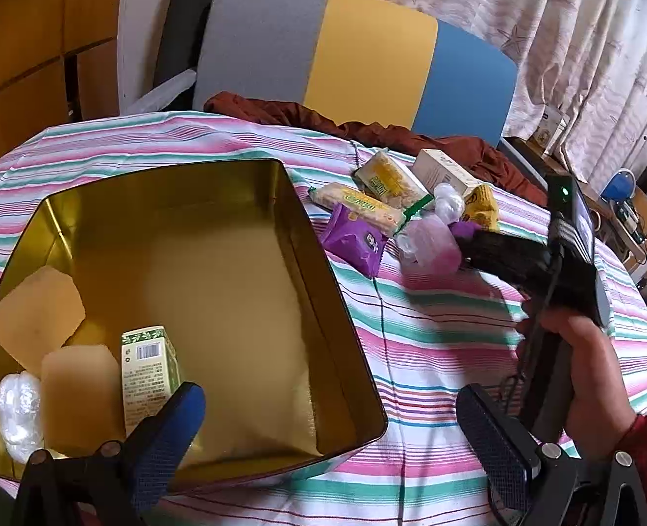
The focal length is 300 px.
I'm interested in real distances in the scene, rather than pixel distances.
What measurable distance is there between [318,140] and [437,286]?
0.308 m

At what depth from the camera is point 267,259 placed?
0.271m

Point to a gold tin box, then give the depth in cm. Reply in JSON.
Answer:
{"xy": [175, 296], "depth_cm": 22.5}

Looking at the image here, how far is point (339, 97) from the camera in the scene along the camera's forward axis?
0.885 meters

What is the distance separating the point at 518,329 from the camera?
21.7 cm

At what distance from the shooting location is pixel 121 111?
1076 mm

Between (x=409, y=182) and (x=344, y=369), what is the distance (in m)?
0.238

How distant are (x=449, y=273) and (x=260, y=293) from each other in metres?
0.192

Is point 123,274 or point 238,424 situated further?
point 123,274

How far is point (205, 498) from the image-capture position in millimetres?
126

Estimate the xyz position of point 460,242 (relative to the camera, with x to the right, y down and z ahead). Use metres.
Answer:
(0.142, -0.024, 0.292)

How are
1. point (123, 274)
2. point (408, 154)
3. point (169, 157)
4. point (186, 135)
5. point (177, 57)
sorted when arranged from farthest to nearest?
point (177, 57)
point (408, 154)
point (186, 135)
point (169, 157)
point (123, 274)

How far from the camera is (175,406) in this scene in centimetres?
8.4

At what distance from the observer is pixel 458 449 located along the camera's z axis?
0.178 metres

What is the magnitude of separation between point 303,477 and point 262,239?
0.693ft

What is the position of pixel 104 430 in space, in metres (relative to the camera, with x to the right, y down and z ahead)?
(-0.121, 0.086, 0.112)

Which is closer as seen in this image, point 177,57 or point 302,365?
point 302,365

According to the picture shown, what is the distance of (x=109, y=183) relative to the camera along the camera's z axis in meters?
0.247
